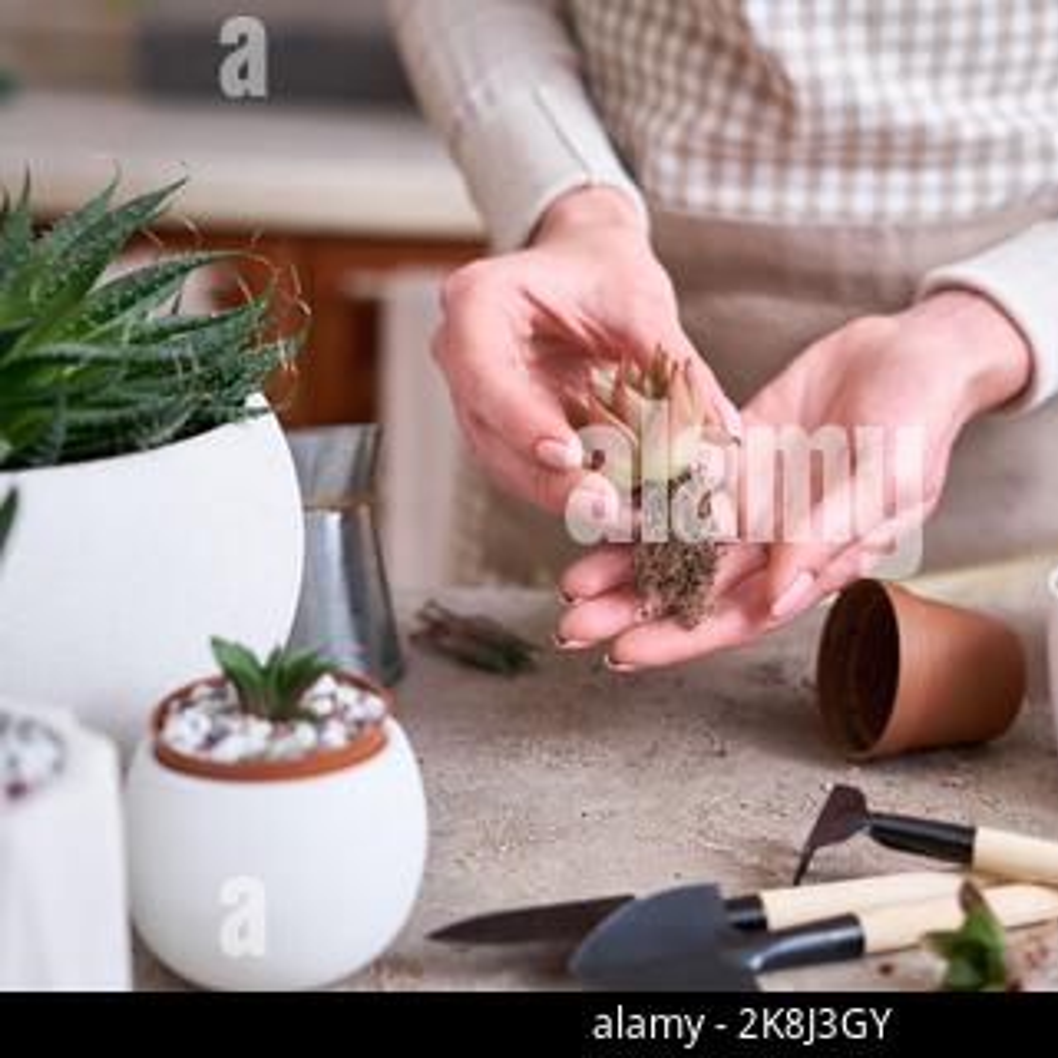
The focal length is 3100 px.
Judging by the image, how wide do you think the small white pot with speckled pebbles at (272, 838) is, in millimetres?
About 86 mm.
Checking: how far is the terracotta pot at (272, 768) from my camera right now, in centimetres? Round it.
About 84 cm.
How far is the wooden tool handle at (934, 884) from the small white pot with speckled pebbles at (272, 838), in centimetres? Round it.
About 20 cm.
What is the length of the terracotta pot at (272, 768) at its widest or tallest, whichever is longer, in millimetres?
About 64 mm.
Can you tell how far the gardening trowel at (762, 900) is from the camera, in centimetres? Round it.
About 90 cm.
